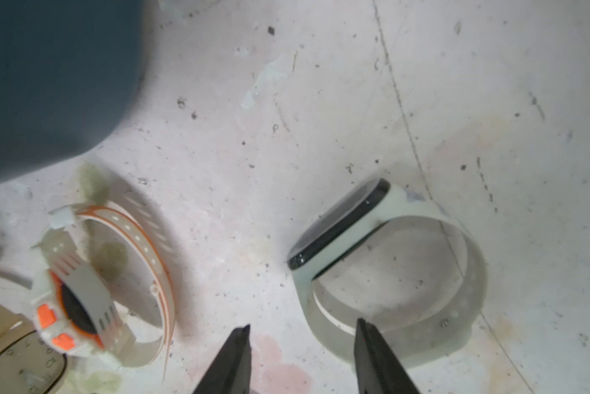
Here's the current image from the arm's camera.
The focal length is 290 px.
Give me the side offset to the orange-and-white watch seen at (x=80, y=324), measured from the fingertips. A rough figure will do.
My estimate is 81 mm left.

Project the fingertip-to-orange-and-white watch seen at (x=80, y=324) vector onto the approach axis: how long is it? A rough figure will do.
Close to 10 mm.

